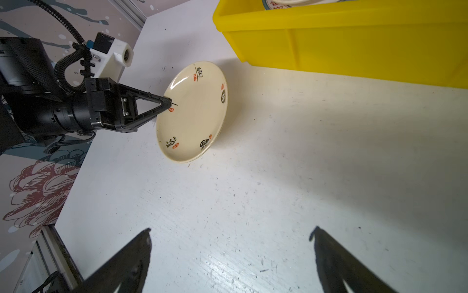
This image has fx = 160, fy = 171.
The end effector points straight at the yellow bin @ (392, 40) after shifting 5.5 in right and 3.9 in up.
To be in line with the cream plate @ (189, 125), the fingertips should slide 3.2 in left.
The approach-axis offset between the TCP and the yellow bin is 4.2 in.
